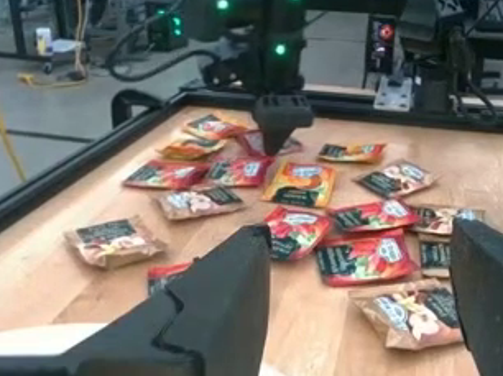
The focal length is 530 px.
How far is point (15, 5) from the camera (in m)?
4.230
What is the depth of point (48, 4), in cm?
454.4
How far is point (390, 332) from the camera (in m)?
0.337
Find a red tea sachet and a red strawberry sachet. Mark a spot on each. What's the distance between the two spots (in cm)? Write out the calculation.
Red tea sachet: at (365, 260), depth ≈ 41.9 cm
Red strawberry sachet: at (385, 215), depth ≈ 47.8 cm
Offset in the image plane ≈ 3.6 cm
Depth offset = 47.8 − 41.9 = 5.9 cm
Straight-line distance = √(offset in the image plane² + depth offset²) = √(3.6² + 5.9²) = 6.9 cm
